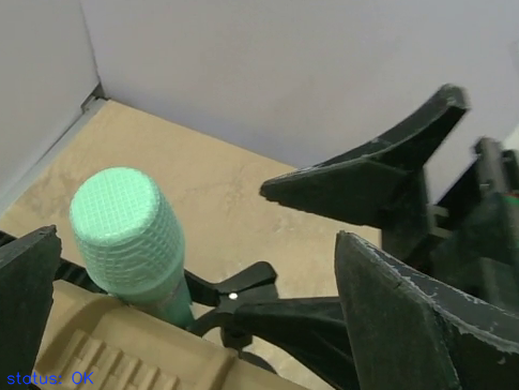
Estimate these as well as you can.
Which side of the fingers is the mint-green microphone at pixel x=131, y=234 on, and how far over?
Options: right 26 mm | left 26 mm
left 26 mm
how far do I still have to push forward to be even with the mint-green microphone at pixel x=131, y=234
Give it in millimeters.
14 mm
